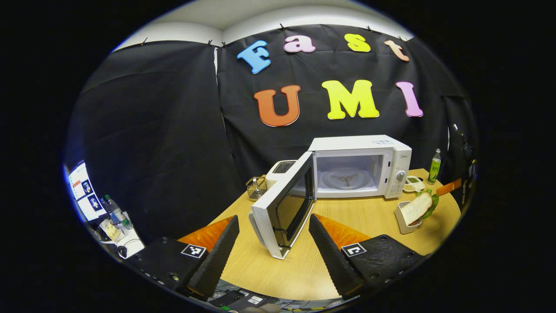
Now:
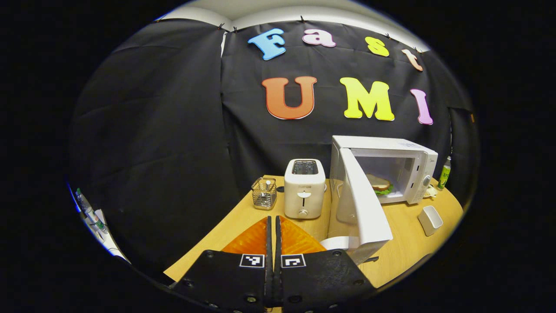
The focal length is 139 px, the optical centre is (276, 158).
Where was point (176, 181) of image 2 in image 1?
[191, 183]
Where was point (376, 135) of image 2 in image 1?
[359, 133]
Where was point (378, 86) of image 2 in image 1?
[361, 84]
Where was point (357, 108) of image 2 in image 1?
[339, 109]
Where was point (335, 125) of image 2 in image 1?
[321, 127]
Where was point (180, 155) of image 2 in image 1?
[193, 162]
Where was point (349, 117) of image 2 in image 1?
[332, 119]
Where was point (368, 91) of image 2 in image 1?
[350, 91]
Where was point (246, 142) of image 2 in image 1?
[246, 147]
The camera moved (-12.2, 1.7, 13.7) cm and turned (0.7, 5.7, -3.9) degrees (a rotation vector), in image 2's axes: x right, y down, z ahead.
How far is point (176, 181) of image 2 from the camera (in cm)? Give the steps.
In image 1: (191, 183)
Lens distortion: too large to triangulate
Depth by eye ≈ 54.9 cm
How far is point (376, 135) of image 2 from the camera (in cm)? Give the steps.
In image 1: (359, 133)
Lens distortion: too large to triangulate
Depth by eye ≈ 67.0 cm
